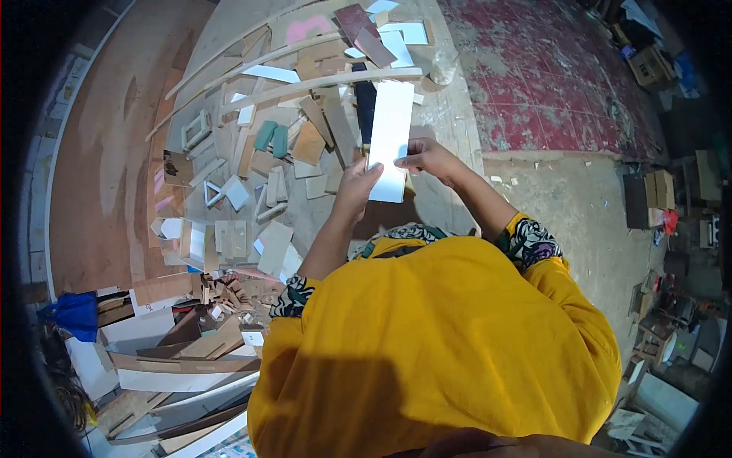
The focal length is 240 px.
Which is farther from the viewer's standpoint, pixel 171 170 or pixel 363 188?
pixel 171 170

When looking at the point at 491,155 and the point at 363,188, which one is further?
the point at 491,155

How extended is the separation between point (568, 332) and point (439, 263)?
0.555ft

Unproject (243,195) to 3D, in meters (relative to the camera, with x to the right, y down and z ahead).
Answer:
(-0.385, -0.117, 0.582)

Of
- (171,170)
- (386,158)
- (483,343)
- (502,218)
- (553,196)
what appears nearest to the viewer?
(483,343)

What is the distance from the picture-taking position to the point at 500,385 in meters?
0.137

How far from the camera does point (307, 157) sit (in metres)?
0.553

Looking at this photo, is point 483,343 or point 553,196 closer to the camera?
point 483,343

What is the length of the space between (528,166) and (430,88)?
0.990 m

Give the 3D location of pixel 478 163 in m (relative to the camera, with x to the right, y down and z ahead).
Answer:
(0.259, -0.192, 0.549)

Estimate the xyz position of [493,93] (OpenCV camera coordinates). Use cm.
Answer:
(66.8, -84.0, 106.2)

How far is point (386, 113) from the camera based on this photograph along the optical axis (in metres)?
0.369

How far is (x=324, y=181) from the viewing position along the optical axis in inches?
22.56

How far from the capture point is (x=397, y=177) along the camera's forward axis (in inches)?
15.83

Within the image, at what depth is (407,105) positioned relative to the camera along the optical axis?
1.202ft

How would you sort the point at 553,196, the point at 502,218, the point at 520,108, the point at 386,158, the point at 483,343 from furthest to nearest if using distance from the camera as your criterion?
the point at 553,196, the point at 520,108, the point at 386,158, the point at 502,218, the point at 483,343

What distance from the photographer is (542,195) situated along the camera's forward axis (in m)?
1.198

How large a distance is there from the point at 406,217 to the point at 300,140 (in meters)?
0.339

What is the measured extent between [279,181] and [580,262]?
73.32 inches

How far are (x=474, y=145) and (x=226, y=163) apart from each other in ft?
2.377

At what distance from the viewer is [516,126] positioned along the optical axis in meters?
1.072

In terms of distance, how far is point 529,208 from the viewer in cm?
120.9

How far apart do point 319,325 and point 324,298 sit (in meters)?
0.040
